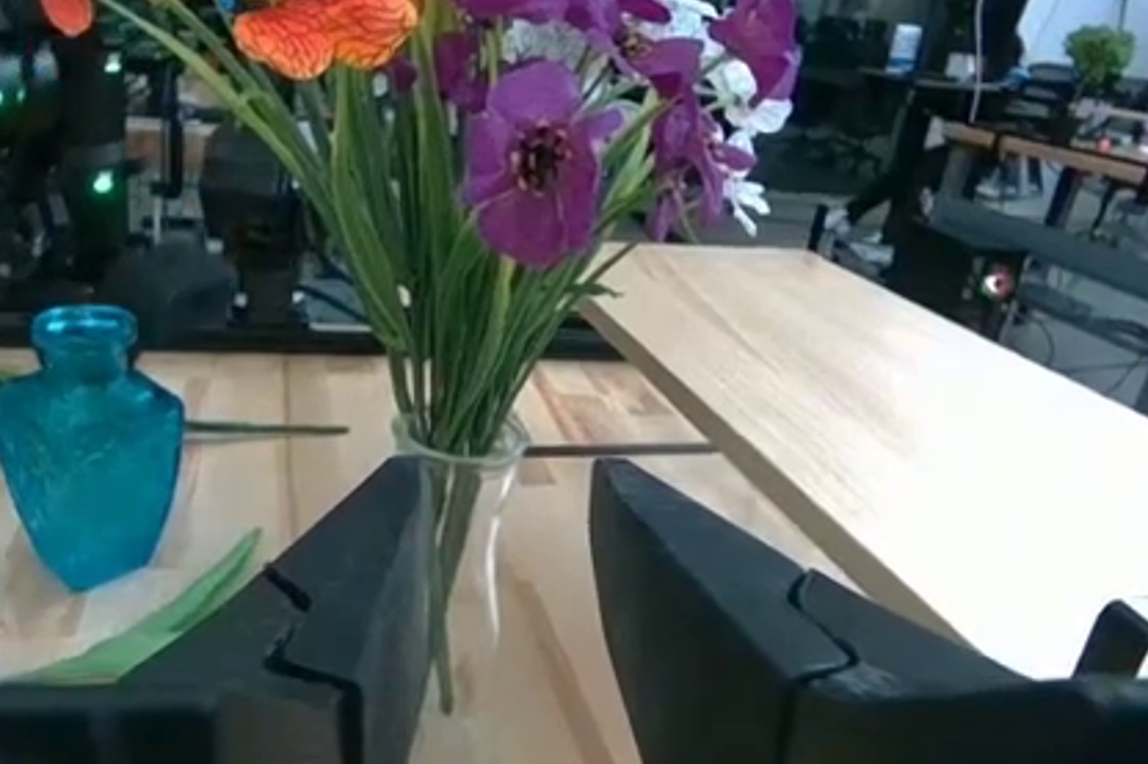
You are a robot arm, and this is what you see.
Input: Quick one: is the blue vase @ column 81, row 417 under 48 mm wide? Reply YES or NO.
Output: NO
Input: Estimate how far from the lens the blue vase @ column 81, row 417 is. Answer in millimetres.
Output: That's 393 mm.
